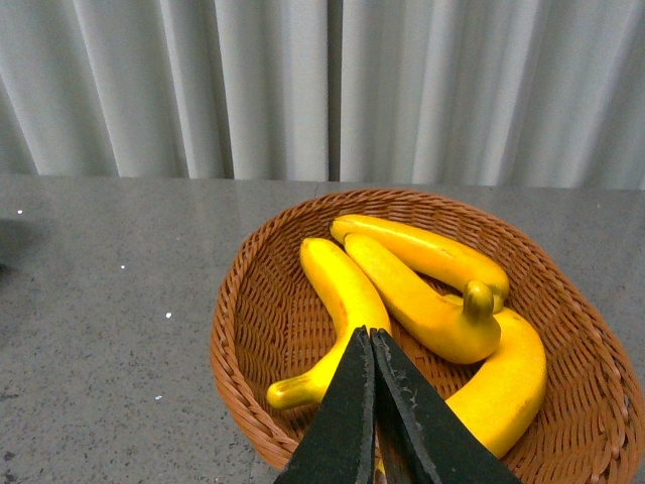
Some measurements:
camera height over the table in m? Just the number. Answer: 0.242
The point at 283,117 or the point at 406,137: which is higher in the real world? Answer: point at 283,117
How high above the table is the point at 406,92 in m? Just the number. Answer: 0.132
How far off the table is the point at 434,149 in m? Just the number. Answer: 0.048
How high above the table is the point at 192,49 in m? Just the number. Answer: 0.191
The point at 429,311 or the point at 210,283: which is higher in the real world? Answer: point at 429,311
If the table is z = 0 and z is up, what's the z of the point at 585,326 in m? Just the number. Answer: 0.065
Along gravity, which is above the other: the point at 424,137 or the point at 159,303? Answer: point at 424,137
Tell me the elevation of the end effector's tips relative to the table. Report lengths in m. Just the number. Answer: 0.171
